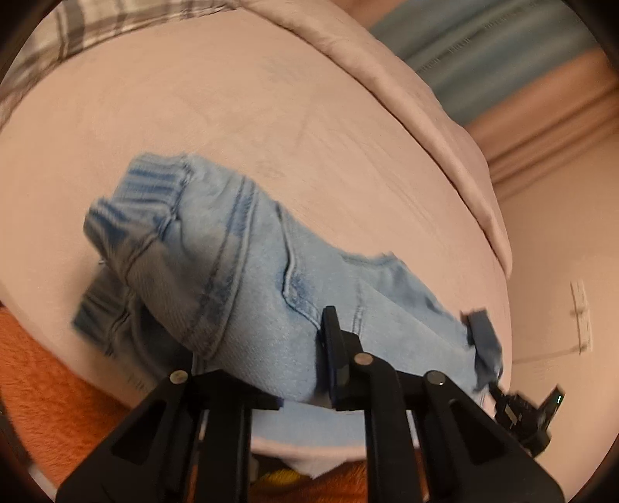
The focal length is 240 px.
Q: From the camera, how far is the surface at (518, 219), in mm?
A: 1219 millimetres
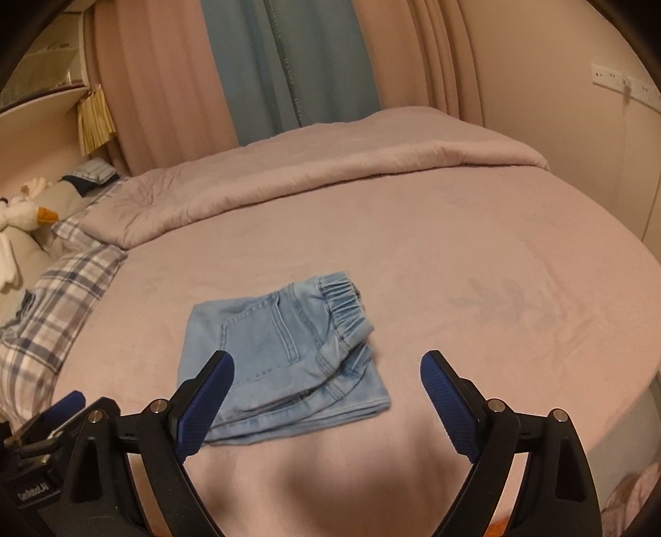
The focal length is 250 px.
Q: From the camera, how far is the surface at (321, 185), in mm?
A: 644 millimetres
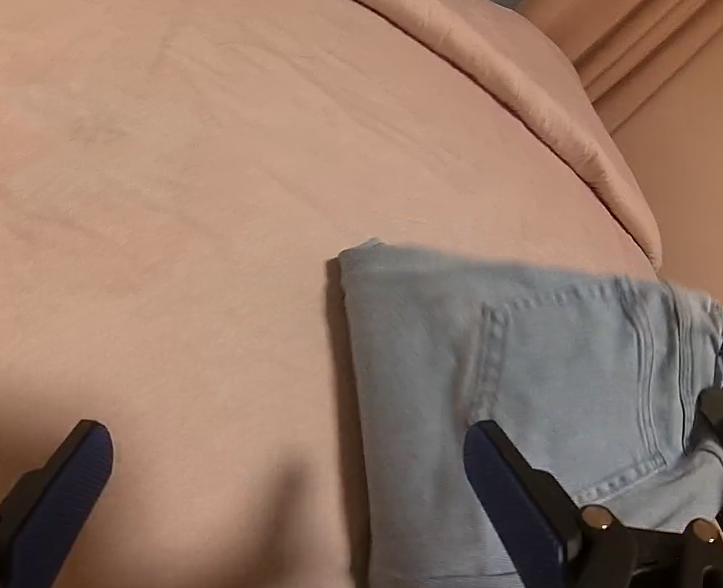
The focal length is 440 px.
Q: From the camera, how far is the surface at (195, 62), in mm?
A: 259 millimetres
